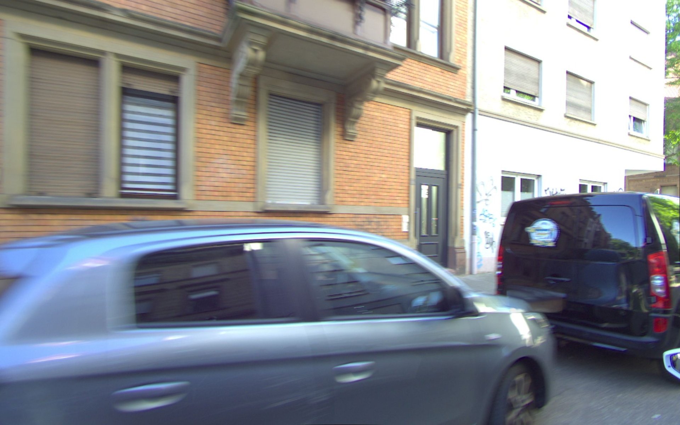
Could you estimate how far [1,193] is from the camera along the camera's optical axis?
168 inches

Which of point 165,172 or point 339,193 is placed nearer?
point 165,172

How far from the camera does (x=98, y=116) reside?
4783 millimetres

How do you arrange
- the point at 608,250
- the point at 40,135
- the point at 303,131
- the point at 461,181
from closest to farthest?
the point at 608,250, the point at 40,135, the point at 303,131, the point at 461,181

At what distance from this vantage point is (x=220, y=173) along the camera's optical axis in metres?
5.58

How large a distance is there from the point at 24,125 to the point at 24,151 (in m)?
0.32

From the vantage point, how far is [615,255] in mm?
3250

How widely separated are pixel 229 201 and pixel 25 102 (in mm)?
2807

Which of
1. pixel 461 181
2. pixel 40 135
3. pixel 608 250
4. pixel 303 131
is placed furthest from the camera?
pixel 461 181

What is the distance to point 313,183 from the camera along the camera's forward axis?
664 centimetres

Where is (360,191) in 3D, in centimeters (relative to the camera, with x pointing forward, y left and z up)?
(697, -35, 45)

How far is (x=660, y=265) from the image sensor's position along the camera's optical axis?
10.2 feet

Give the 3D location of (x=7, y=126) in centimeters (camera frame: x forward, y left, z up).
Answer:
(430, 413, 105)

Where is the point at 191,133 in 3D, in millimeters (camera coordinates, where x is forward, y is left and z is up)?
(5383, 2338, 1206)

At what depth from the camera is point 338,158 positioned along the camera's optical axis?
671 centimetres

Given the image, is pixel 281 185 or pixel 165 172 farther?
pixel 281 185

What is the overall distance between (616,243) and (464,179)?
17.6 ft

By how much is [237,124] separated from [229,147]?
407 mm

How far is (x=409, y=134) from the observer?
757 centimetres

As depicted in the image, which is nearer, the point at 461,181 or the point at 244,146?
the point at 244,146

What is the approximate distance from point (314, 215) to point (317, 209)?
14 centimetres

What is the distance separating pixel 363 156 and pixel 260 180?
2155 millimetres

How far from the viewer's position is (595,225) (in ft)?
11.1
